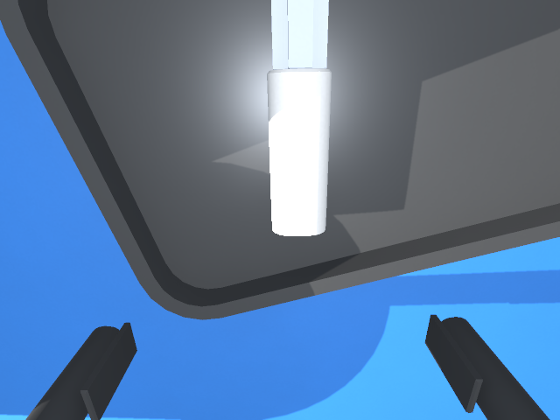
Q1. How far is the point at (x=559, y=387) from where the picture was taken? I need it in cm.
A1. Approximately 11.7 cm.

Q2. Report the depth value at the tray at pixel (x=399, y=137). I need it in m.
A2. Close to 0.079 m.

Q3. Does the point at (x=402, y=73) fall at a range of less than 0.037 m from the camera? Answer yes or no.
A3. no

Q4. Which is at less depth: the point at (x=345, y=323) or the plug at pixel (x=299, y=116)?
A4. Closer: the plug at pixel (x=299, y=116)

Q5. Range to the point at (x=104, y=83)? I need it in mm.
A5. 74 mm or so.

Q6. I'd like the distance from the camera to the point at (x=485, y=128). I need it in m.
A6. The depth is 0.079 m.

